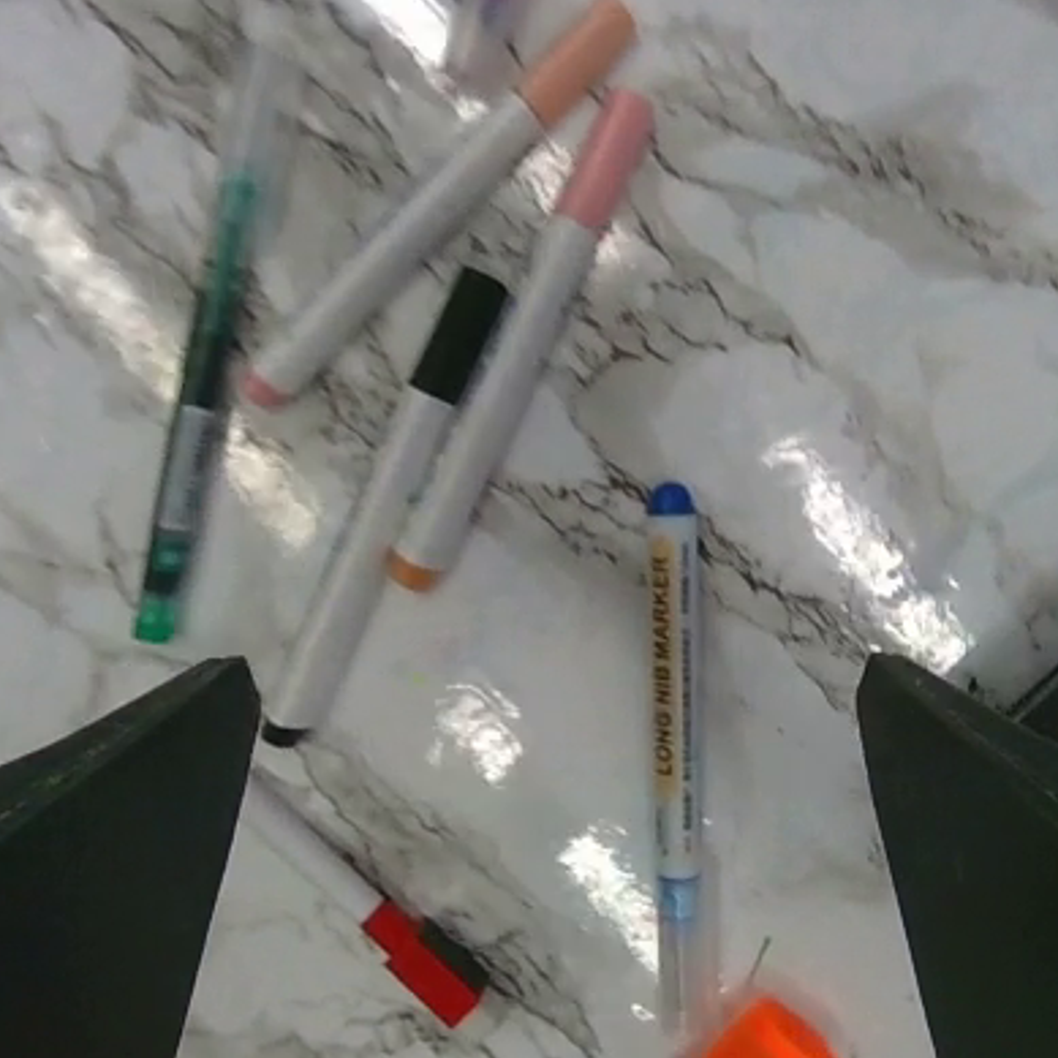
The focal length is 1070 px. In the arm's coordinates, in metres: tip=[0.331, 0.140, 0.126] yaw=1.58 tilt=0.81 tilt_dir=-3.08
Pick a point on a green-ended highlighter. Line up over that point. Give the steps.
Green-ended highlighter: at (251, 148)
Spot straight below the gripper: (594, 596)
Gap right in the picture ≈ -0.077 m
Gap up in the picture ≈ 0.105 m
Picture right, in the arm's axes = (cos(yaw), sin(yaw)) = (cos(1.58), sin(1.58)) = (-0.009, 1.000)
Picture up, in the arm's axes = (-sin(yaw), cos(yaw)) = (-1.000, -0.009)
Move = gap right × picture right + gap up × picture up = -0.077 × (-0.009, 1.000) + 0.105 × (-1.000, -0.009) = (-0.104, -0.078) m
Target = tip + move = (0.331, 0.140) + (-0.104, -0.078) = (0.227, 0.062) m
Distance to move = √((-0.104)² + (-0.078)²) = 0.130 m
Lined up before moving (within 0.02 m)? 0.130 ≥ 0.02, so no
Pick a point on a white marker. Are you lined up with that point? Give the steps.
White marker: at (616, 148)
Spot straight below the gripper: (594, 596)
Gap right in the picture ≈ 0.007 m
Gap up in the picture ≈ 0.102 m
Picture right, in the arm's axes = (cos(yaw), sin(yaw)) = (cos(1.58), sin(1.58)) = (-0.009, 1.000)
Picture up, in the arm's axes = (-sin(yaw), cos(yaw)) = (-1.000, -0.009)
Move = gap right × picture right + gap up × picture up = 0.007 × (-0.009, 1.000) + 0.102 × (-1.000, -0.009) = (-0.102, 0.006) m
Target = tip + move = (0.331, 0.140) + (-0.102, 0.006) = (0.229, 0.146) m
Distance to move = √((-0.102)² + 0.006²) = 0.102 m
Lined up (within 0.02 m)? 0.102 ≥ 0.02, so no
